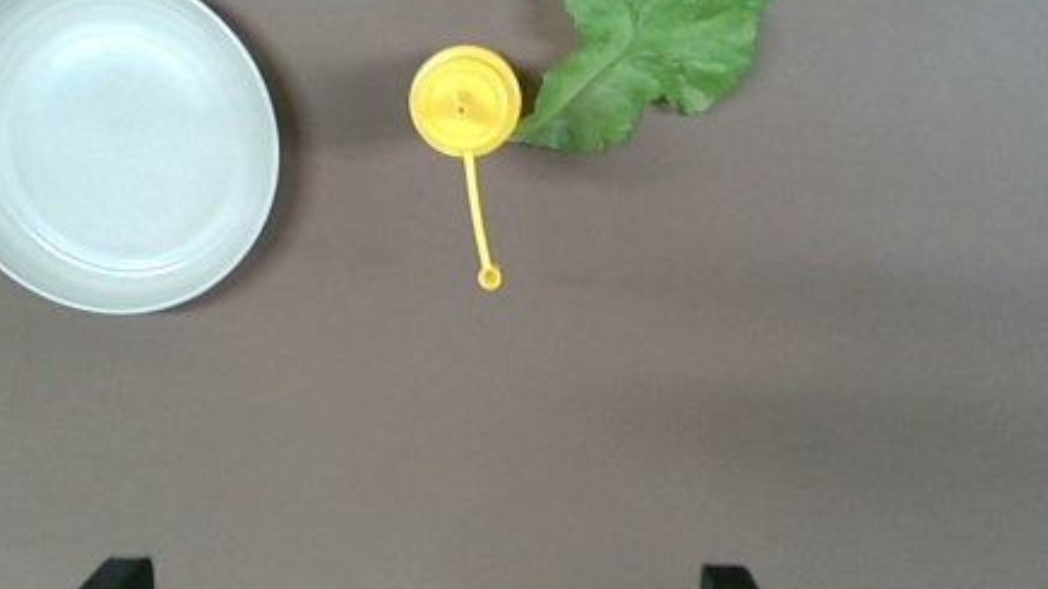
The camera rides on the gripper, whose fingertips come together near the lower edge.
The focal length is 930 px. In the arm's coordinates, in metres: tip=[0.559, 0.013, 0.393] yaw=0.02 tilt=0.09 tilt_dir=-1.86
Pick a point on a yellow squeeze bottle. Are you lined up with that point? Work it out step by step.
Yellow squeeze bottle: at (465, 102)
Spot straight below the gripper: (489, 215)
Error right in the image ≈ -0.006 m
Error up in the image ≈ 0.073 m
Image right, in the arm's axes = (cos(yaw), sin(yaw)) = (cos(0.02), sin(0.02)) = (1.000, 0.020)
Image up, in the arm's axes = (-sin(yaw), cos(yaw)) = (-0.020, 1.000)
Move = error right * image right + error up * image up = -0.006 * (1.000, 0.020) + 0.073 * (-0.020, 1.000) = (-0.007, 0.073) m
Goal = tip + move = (0.559, 0.013) + (-0.007, 0.073) = (0.552, 0.086) m
Length of the move = sqrt((-0.007)^2 + 0.073^2) = 0.073 m
Lined up (within 0.02 m)? 0.073 >= 0.02, so no
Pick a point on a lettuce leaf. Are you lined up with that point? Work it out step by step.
Lettuce leaf: at (659, 15)
Spot straight below the gripper: (489, 215)
Error right in the image ≈ 0.096 m
Error up in the image ≈ 0.113 m
Image right, in the arm's axes = (cos(yaw), sin(yaw)) = (cos(0.02), sin(0.02)) = (1.000, 0.020)
Image up, in the arm's axes = (-sin(yaw), cos(yaw)) = (-0.020, 1.000)
Move = error right * image right + error up * image up = 0.096 * (1.000, 0.020) + 0.113 * (-0.020, 1.000) = (0.094, 0.115) m
Goal = tip + move = (0.559, 0.013) + (0.094, 0.115) = (0.653, 0.128) m
Length of the move = sqrt(0.094^2 + 0.115^2) = 0.149 m
Lined up (within 0.02 m)? 0.149 >= 0.02, so no
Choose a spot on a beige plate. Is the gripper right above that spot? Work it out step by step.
Beige plate: at (106, 135)
Spot straight below the gripper: (489, 215)
Error right in the image ≈ -0.221 m
Error up in the image ≈ 0.049 m
Image right, in the arm's axes = (cos(yaw), sin(yaw)) = (cos(0.02), sin(0.02)) = (1.000, 0.020)
Image up, in the arm's axes = (-sin(yaw), cos(yaw)) = (-0.020, 1.000)
Move = error right * image right + error up * image up = -0.221 * (1.000, 0.020) + 0.049 * (-0.020, 1.000) = (-0.222, 0.045) m
Goal = tip + move = (0.559, 0.013) + (-0.222, 0.045) = (0.337, 0.058) m
Length of the move = sqrt((-0.222)^2 + 0.045^2) = 0.227 m
Lined up (within 0.02 m)? 0.227 >= 0.02, so no
